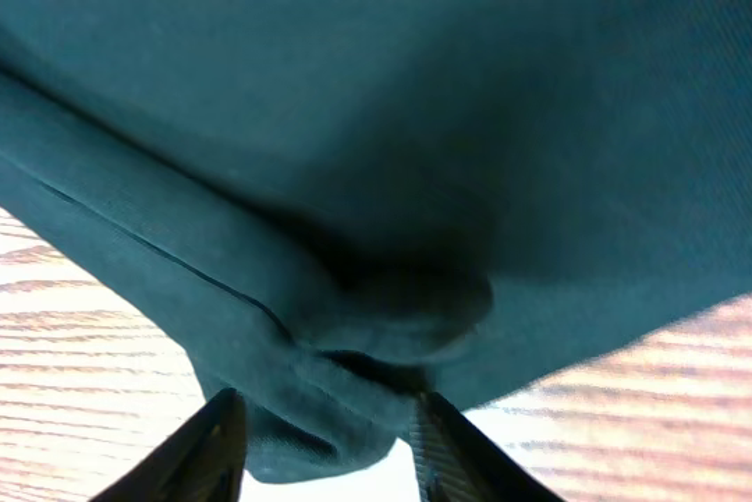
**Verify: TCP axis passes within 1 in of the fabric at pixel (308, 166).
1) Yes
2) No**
2) No

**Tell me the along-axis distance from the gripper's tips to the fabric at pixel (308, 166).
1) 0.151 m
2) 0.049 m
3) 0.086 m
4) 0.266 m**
2) 0.049 m

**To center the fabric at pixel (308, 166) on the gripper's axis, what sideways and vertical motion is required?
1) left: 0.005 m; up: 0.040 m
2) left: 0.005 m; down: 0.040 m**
1) left: 0.005 m; up: 0.040 m

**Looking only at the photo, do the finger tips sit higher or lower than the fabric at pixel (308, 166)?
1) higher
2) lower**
2) lower

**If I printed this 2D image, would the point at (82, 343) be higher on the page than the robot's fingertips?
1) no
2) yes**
2) yes

